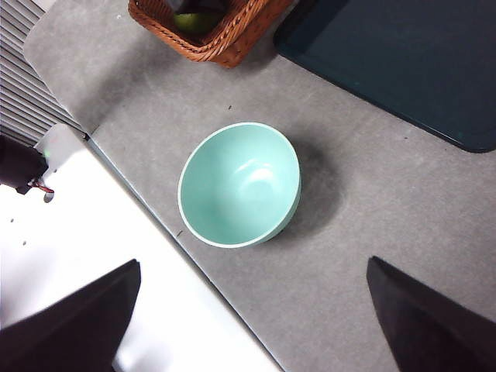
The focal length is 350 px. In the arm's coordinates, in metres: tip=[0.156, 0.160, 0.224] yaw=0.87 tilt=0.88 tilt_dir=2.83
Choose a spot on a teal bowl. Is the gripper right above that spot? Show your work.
Teal bowl: pixel (241, 187)
Spot straight below the gripper: (353, 312)
Error right in the image: about -0.099 m
Error up in the image: about 0.126 m
Image right, in the arm's axes = (cos(yaw), sin(yaw)) = (cos(0.87), sin(0.87)) = (0.645, 0.764)
Image up, in the arm's axes = (-sin(yaw), cos(yaw)) = (-0.764, 0.645)
Move = error right * image right + error up * image up = -0.099 * (0.645, 0.764) + 0.126 * (-0.764, 0.645) = (-0.160, 0.006) m
Goal = tip + move = (0.156, 0.160) + (-0.160, 0.006) = (-0.004, 0.166) m
Length of the move = sqrt((-0.160)^2 + 0.006^2) = 0.160 m
Lined up (within 0.02 m)? 0.160 >= 0.02, so no
